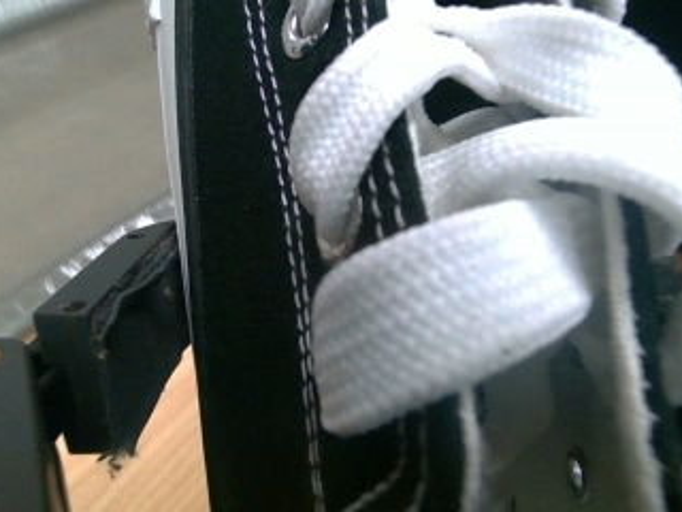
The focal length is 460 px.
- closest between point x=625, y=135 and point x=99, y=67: point x=625, y=135
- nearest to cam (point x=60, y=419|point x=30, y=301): point x=60, y=419
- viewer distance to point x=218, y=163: 3.1 inches
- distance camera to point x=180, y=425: 10.7 inches
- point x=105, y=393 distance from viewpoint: 2.8 inches
